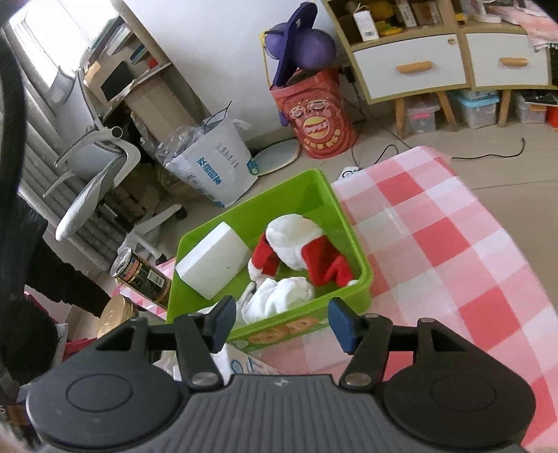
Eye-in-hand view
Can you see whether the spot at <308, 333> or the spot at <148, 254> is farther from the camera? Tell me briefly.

That would be the spot at <148, 254>.

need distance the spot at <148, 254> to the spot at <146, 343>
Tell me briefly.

Around 1388 mm.

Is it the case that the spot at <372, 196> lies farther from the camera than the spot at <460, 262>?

Yes

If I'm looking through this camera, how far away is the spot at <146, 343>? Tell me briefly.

Estimated at 70 mm.

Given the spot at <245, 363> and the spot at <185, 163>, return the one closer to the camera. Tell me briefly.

the spot at <245, 363>

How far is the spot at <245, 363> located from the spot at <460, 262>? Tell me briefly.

I get 239 mm.

